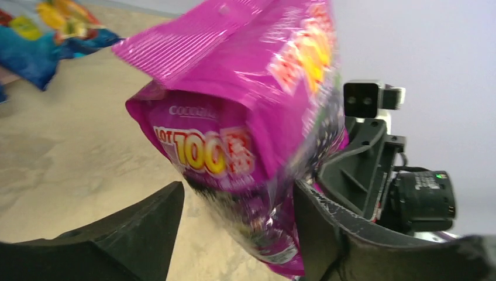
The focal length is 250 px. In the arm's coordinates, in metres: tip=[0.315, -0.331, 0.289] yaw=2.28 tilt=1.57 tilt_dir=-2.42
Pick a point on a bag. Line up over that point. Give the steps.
Bag: at (52, 31)
Where the gripper would land: (90, 278)
Error right in the picture ≈ -0.184 m
Error up in the picture ≈ 0.263 m
Picture right, in the arm's axes = (cos(yaw), sin(yaw)) = (cos(2.28), sin(2.28)) = (-0.651, 0.759)
Picture up, in the arm's axes = (-sin(yaw), cos(yaw)) = (-0.759, -0.651)
Move = error right × picture right + error up × picture up = -0.184 × (-0.651, 0.759) + 0.263 × (-0.759, -0.651) = (-0.080, -0.311) m
New position = tip + move = (0.315, -0.331) + (-0.080, -0.311) = (0.235, -0.642) m
Distance to move = √((-0.080)² + (-0.311)²) = 0.321 m
Lined up already (within 0.02 m)? 0.321 ≥ 0.02, so no
